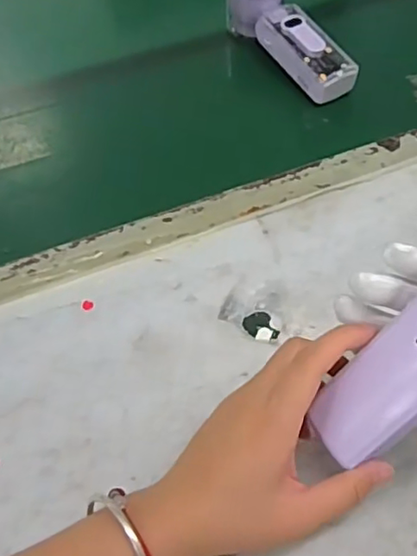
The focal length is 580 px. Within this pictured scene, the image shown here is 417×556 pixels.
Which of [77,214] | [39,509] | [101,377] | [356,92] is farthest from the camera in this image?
[356,92]

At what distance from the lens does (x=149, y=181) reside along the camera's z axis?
2.282ft

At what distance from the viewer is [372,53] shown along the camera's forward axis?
2.589ft

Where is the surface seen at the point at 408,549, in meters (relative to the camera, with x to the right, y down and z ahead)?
(0.110, 0.150, 0.308)

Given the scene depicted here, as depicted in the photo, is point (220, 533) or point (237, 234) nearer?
point (220, 533)

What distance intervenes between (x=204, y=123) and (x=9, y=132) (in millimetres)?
224

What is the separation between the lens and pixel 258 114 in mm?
698

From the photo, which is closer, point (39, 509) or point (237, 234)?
point (39, 509)

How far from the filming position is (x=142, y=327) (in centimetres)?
41.0

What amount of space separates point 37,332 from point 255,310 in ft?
0.51

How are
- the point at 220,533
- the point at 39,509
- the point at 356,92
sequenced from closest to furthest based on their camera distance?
the point at 220,533, the point at 39,509, the point at 356,92

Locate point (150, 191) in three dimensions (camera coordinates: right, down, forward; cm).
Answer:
(-6.7, -10.1, 69.9)

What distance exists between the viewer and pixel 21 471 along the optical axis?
356mm

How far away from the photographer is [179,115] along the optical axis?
679mm

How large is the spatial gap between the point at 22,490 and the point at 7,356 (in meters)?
0.09

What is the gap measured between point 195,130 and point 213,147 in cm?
2.9

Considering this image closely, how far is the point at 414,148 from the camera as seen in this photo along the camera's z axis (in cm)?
51.1

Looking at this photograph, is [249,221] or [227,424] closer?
[227,424]

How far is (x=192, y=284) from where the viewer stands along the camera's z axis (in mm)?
430

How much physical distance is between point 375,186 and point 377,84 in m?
0.39

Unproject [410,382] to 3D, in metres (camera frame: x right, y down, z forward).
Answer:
(0.098, 0.050, 0.277)

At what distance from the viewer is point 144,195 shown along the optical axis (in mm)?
698

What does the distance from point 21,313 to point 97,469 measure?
0.439 feet
